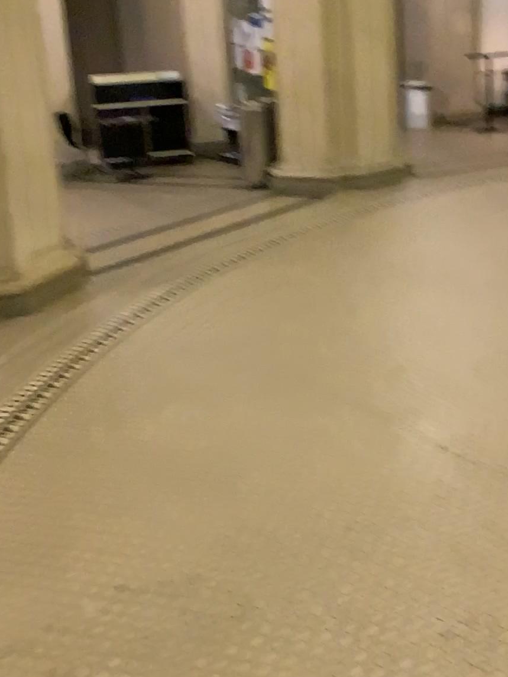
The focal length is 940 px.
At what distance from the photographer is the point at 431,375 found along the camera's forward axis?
13.4 feet

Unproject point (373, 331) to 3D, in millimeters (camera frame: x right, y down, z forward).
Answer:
(584, -35, 4586)

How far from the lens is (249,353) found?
14.8ft

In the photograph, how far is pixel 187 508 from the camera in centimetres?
318

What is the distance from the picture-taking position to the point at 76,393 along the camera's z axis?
4.22 meters

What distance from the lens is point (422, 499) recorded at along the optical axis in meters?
3.11

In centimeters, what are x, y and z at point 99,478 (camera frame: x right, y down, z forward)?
(-55, 49, 345)

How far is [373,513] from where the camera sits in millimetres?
3060

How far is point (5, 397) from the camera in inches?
167

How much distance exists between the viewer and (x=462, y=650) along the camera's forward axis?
239 cm

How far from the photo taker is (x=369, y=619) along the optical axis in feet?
8.33

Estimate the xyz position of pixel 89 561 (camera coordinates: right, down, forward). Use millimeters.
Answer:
(-491, 667, 2923)

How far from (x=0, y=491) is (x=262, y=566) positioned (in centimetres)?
110
